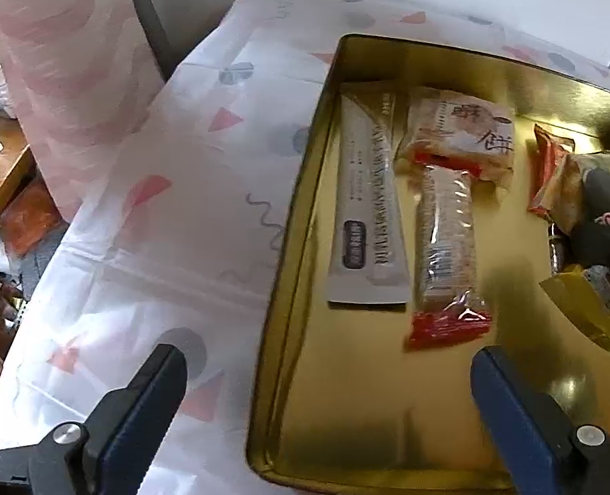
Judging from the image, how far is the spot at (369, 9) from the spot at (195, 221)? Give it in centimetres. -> Straight line: 28.0 cm.
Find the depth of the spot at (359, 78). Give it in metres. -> Approximately 0.283 m.
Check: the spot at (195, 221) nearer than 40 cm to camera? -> yes
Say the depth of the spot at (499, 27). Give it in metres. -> 0.348 m from the camera.
